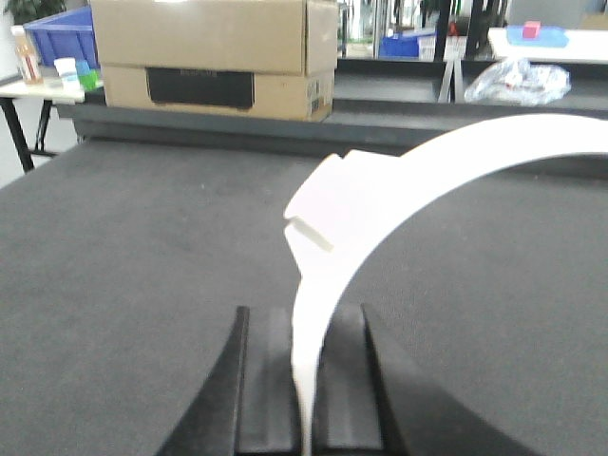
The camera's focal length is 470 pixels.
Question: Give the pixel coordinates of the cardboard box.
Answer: (210, 32)

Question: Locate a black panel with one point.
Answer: (200, 87)

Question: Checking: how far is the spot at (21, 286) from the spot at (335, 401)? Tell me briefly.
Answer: The spot at (21, 286) and the spot at (335, 401) are 664 mm apart.

